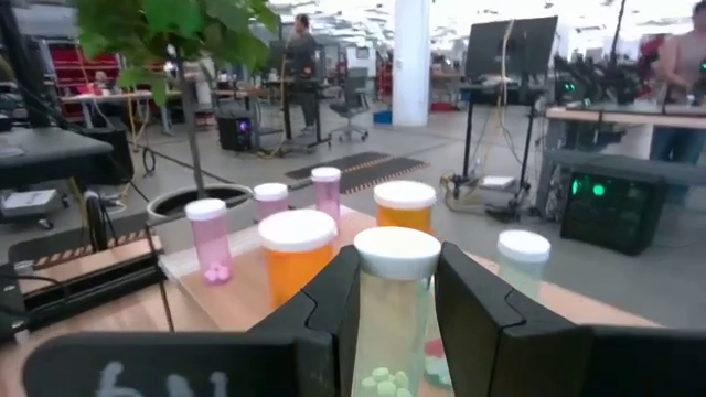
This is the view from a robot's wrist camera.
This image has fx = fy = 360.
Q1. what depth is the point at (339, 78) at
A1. Around 4.741m.

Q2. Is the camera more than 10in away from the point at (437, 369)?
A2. No

